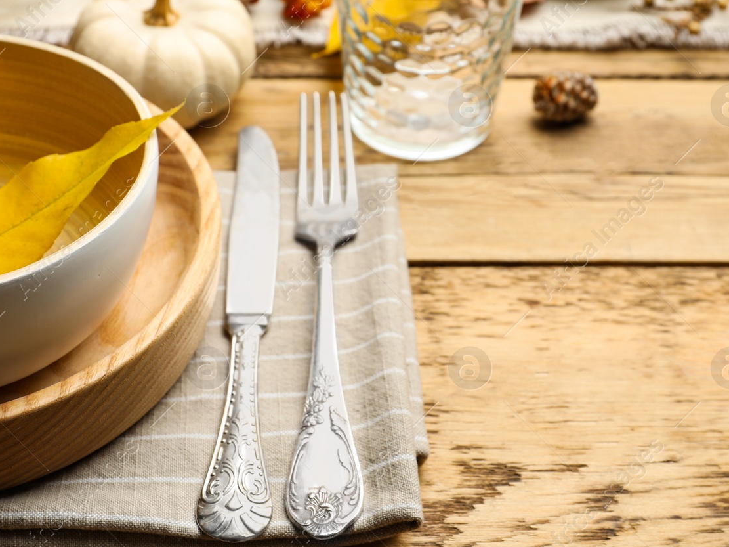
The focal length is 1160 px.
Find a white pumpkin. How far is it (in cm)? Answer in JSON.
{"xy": [171, 41], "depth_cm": 53.9}
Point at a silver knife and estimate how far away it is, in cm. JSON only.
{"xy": [245, 325], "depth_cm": 43.0}
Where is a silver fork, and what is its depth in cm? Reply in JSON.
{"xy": [327, 404], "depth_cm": 40.6}
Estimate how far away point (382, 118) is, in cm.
54.9
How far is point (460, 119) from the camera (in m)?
0.551
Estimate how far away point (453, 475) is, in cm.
40.8
